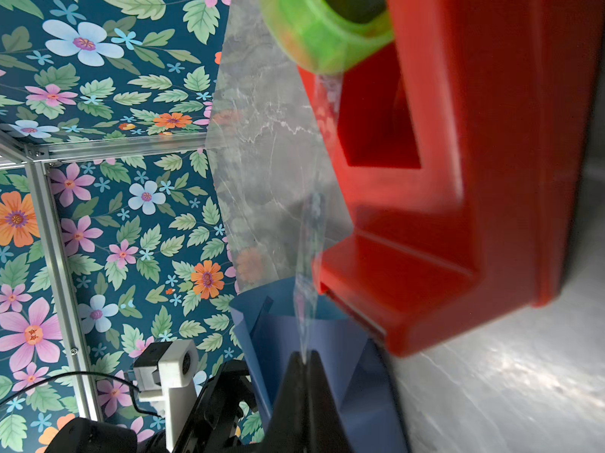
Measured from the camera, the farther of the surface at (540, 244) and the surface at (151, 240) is the surface at (151, 240).
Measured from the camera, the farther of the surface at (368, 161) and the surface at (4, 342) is the surface at (4, 342).
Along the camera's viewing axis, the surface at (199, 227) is 76.2 cm out.
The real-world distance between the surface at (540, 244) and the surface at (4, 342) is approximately 92.4 cm.
